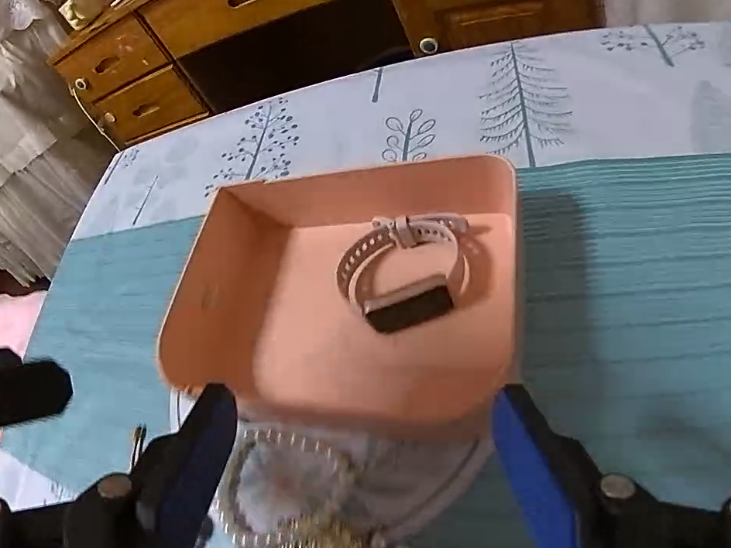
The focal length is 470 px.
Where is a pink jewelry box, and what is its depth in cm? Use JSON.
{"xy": [256, 319], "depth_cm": 27.4}
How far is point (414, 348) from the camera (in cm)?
22.6
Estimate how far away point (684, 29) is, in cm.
27.3
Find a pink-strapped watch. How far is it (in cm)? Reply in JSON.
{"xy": [420, 301], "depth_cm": 22.0}
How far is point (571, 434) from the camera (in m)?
0.177
